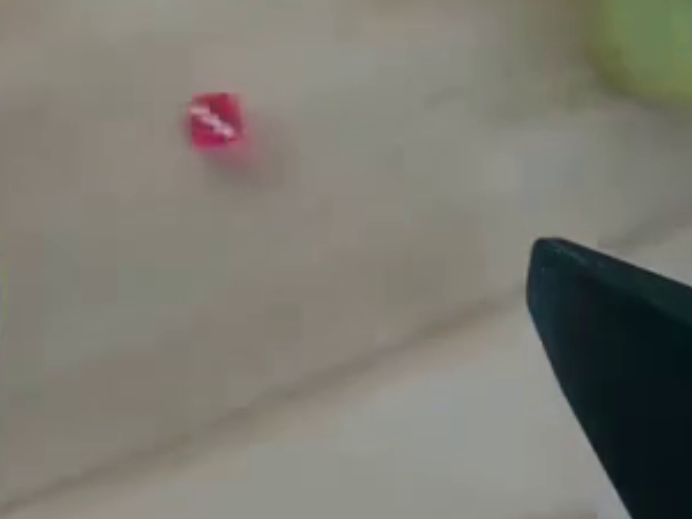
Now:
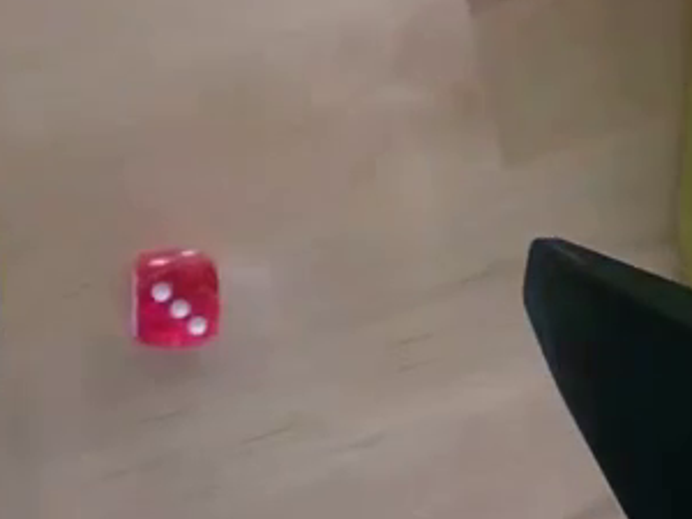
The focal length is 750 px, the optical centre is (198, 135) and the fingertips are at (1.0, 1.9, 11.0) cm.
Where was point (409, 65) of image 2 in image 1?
out of view
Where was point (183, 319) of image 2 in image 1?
[220, 130]
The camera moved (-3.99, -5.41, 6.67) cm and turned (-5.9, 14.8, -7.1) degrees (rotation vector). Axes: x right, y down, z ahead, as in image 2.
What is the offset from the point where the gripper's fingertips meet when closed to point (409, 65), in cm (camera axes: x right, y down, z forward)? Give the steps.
In image 1: out of view, so can't triangulate
Depth ≈ 13.6 cm
Right of the camera = (x - centre x) × depth / focal length = (409 - 198) × 13.6 / 750 = 3.8 cm
Down from the camera = (y - centre y) × depth / focal length = (65 - 135) × 13.6 / 750 = -1.3 cm
From the fingertips = (right, down, depth) - fingertips = (3.8, -1.3, 13.6) - (1.0, 1.9, 11.0) = (2.8, -3.2, 2.6) cm
Between the fingers? no
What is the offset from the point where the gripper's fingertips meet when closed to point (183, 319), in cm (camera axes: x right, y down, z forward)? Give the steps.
In image 1: (220, 130)
Lens distortion: small
Without the rotation = (220, 130) rotated by (5.9, -14.8, 7.1) degrees = (28, 42)
Disparity in y = 42 - 319 = -277 px
Pixels from centre = 42 - 135 = -93 px
Depth = (focal length × move down - pixels from centre × move ahead) / disparity = (750 × (-5.41) - (-93) × 6.67) / (-277) = (-4057.5 - (-620.31)) / (-277) = -3437.19 / (-277) = 12.4 cm
Right of the camera = (x - centre x) × depth / focal length = (183 - 198) × 12.4 / 750 = -0.2 cm
Down from the camera = (y - centre y) × depth / focal length = (319 - 135) × 12.4 / 750 = 3.0 cm
From the fingertips = (right, down, depth) - fingertips = (-0.2, 3.0, 12.4) - (1.0, 1.9, 11.0) = (-1.2, 1.1, 1.4) cm
Between the fingers? maybe
